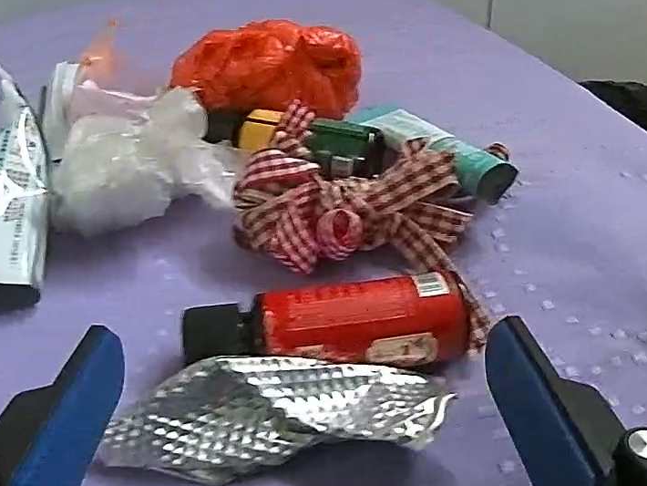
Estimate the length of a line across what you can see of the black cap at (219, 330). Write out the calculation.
Physical span ≈ 1.6 cm
Edge pixels: (181, 337), (248, 326)
Apparent span = √((248 − 181)² + (337 − 326)²) = 68 px
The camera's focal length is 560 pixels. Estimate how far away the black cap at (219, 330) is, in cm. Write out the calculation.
Distance from the camera = focal length × physical span ÷ apparent span = 560 × 1.6 ÷ 68 = 13.2 cm
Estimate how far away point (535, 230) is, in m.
0.181
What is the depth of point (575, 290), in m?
0.157
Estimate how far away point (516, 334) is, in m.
0.102
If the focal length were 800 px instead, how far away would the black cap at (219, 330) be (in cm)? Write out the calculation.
Distance from the camera = focal length × physical span ÷ apparent span = 800 × 1.6 ÷ 68 = 18.8 cm
